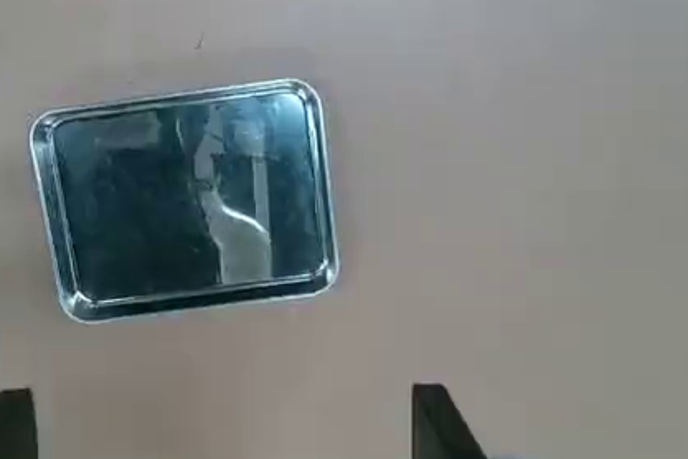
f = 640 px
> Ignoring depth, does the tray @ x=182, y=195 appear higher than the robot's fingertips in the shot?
yes
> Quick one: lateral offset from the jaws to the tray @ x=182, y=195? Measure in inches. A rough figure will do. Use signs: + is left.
3
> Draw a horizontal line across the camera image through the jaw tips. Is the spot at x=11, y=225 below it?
no
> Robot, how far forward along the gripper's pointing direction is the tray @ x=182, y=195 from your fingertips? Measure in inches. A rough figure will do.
17
